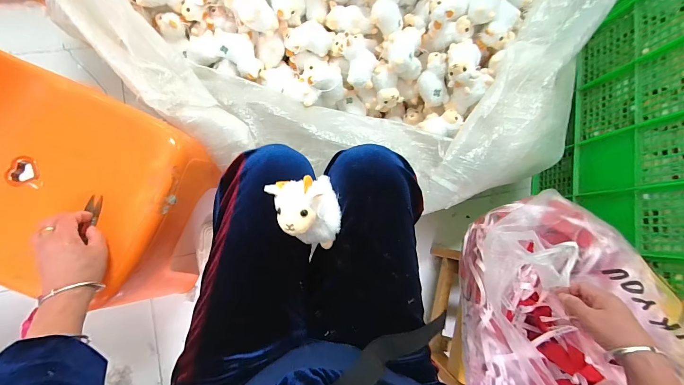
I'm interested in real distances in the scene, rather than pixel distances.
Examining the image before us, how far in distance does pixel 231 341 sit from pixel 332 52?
2.266 feet

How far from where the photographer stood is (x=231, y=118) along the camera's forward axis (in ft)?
1.980

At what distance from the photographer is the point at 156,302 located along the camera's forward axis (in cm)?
74.9

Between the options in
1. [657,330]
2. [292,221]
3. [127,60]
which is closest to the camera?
[292,221]

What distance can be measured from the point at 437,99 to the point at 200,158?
558mm

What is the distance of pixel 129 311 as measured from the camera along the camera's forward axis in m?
0.747

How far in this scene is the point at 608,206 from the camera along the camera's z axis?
70.4 cm

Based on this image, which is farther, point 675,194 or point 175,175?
point 675,194

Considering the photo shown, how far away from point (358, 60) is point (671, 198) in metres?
0.700

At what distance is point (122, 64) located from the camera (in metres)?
0.546

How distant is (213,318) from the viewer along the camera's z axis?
0.353 metres

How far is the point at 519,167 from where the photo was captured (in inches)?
25.31

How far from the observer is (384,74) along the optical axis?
0.738 meters

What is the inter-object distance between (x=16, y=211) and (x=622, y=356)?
93.0 centimetres

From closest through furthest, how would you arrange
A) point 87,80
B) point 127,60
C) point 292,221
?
point 292,221, point 127,60, point 87,80

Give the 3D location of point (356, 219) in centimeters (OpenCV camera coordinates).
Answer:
(1.8, 3.3, 36.4)

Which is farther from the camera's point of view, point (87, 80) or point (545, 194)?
point (87, 80)

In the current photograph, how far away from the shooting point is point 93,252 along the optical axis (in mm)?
427

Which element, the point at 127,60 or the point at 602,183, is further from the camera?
the point at 602,183

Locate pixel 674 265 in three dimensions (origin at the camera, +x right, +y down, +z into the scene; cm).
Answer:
(63.7, 14.0, 57.1)

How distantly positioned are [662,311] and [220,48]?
964 millimetres

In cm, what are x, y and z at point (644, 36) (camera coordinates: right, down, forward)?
(68.4, -35.3, 67.5)

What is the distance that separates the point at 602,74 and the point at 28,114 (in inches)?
47.48
